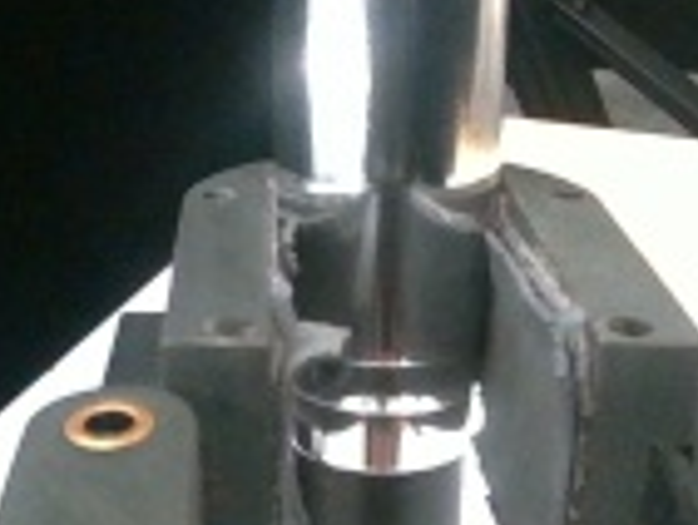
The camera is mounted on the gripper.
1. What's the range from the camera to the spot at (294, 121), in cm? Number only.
9.8
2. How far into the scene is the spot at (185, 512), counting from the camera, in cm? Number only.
6.4
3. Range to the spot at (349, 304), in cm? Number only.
9.5
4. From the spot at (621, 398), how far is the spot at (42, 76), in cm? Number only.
113.8
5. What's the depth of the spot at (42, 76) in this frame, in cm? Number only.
114.0
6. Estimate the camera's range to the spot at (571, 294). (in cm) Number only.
8.4
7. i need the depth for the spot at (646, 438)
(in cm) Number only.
8.0
